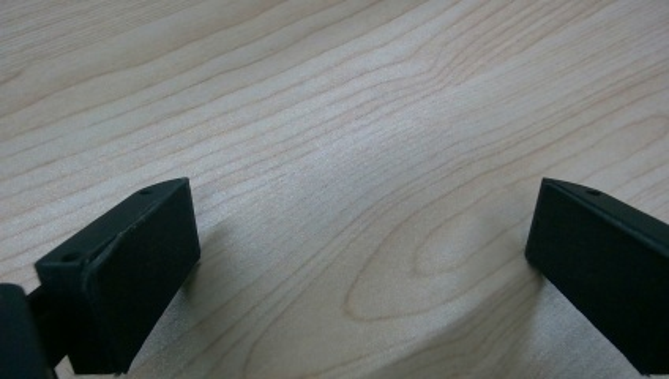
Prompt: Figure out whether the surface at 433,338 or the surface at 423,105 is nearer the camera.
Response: the surface at 433,338

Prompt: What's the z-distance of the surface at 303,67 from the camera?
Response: 13.5 cm

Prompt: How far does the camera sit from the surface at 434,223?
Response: 11.0 cm

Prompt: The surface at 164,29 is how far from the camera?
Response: 14.2 cm

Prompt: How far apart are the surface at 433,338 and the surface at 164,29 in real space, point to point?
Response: 15.4 cm

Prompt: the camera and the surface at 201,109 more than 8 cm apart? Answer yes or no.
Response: yes

